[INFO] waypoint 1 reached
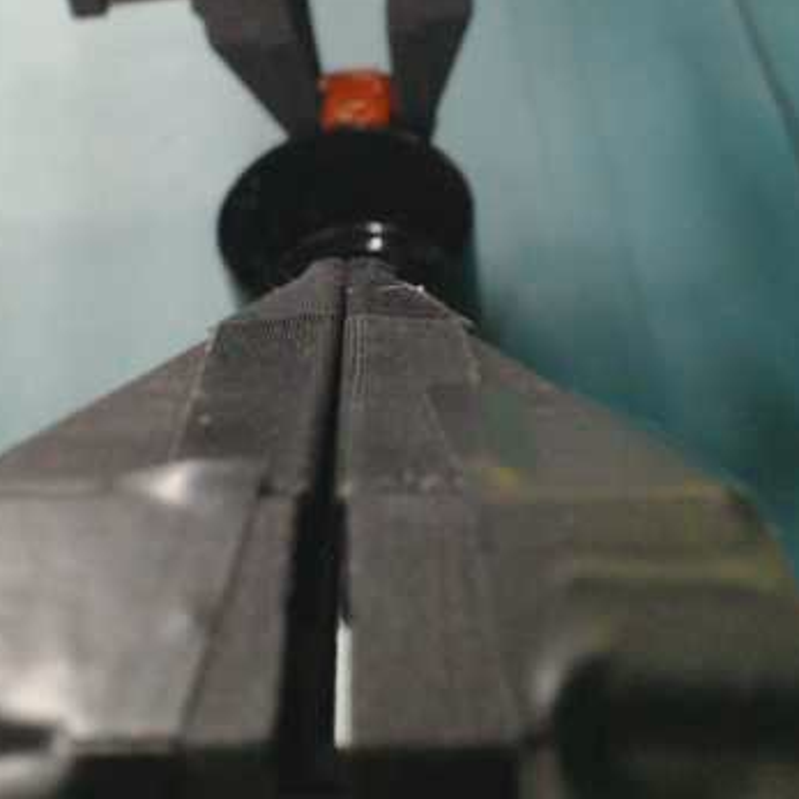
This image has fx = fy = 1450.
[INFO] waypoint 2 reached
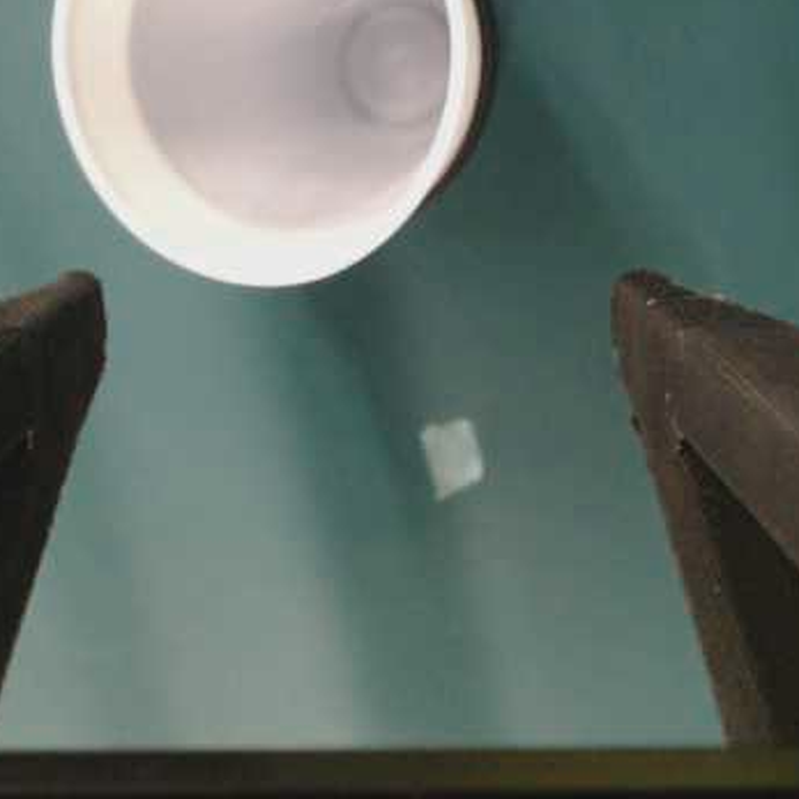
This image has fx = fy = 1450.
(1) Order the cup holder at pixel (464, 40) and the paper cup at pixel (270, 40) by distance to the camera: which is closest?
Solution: cup holder
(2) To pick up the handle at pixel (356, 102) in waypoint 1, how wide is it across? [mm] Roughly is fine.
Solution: 22
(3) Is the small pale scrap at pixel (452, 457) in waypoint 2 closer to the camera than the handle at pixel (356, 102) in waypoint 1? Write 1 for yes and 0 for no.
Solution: 1
